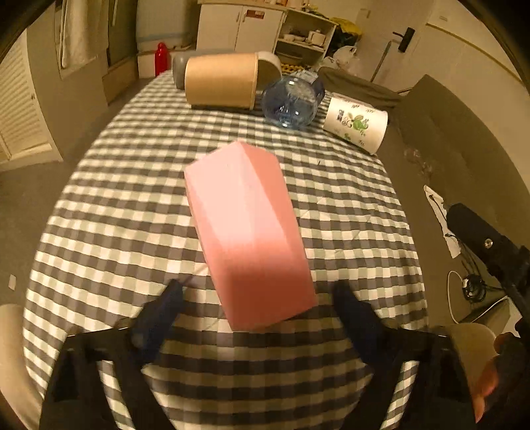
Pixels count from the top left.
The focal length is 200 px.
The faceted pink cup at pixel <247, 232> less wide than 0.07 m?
yes
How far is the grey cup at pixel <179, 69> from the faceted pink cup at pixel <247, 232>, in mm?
303 mm
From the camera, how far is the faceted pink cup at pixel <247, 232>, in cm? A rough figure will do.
10 cm
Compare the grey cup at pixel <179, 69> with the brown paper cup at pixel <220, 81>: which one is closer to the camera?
the brown paper cup
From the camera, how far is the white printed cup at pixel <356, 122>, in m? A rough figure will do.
0.22 m
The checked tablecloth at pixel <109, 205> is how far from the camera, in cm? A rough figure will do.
14 cm
